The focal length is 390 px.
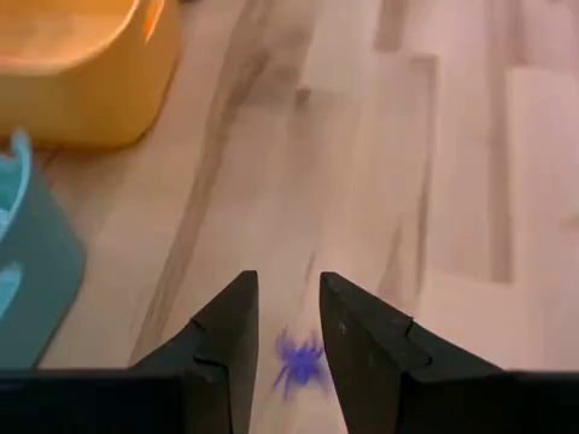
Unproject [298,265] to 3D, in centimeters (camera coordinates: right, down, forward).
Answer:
(0.4, 2.6, 20.5)

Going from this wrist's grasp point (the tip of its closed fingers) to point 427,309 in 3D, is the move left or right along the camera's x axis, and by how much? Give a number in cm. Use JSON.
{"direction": "right", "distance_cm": 6.7}

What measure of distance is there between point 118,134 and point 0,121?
0.066 meters

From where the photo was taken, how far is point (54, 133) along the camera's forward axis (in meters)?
0.215

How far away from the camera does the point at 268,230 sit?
0.214 metres

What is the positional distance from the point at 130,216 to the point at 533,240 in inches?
8.58

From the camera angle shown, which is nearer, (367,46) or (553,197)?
(553,197)

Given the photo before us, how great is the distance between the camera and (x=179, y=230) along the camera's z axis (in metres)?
0.214

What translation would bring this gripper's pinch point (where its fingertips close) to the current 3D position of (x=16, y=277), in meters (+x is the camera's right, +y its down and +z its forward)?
(-0.110, 0.004, 0.036)

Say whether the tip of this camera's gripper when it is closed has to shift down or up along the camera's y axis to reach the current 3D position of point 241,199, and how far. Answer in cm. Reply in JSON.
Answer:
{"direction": "up", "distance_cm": 3.0}

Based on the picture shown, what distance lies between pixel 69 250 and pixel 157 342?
6.3 centimetres

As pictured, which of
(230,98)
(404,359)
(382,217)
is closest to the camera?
(404,359)

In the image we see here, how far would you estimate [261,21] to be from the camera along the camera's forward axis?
11.59 inches

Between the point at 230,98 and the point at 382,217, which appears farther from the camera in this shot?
the point at 230,98

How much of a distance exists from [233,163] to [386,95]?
0.110m

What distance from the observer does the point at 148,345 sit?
0.607 feet

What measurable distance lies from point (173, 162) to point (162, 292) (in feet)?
0.269

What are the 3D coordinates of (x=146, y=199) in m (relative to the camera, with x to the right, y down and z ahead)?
(-0.084, -0.010, 0.223)

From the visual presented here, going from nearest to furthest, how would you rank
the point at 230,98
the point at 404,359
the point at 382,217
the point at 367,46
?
the point at 404,359
the point at 382,217
the point at 230,98
the point at 367,46

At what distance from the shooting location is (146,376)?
3.4 centimetres

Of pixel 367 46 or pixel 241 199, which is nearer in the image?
pixel 241 199

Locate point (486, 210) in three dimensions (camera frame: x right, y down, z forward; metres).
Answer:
(0.106, -0.003, 0.221)

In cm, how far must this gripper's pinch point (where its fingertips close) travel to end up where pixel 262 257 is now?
9.8

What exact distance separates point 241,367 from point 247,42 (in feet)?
0.865

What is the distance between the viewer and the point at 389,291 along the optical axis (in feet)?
0.656

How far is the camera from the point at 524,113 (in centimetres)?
25.2

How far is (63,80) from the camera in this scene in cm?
16.9
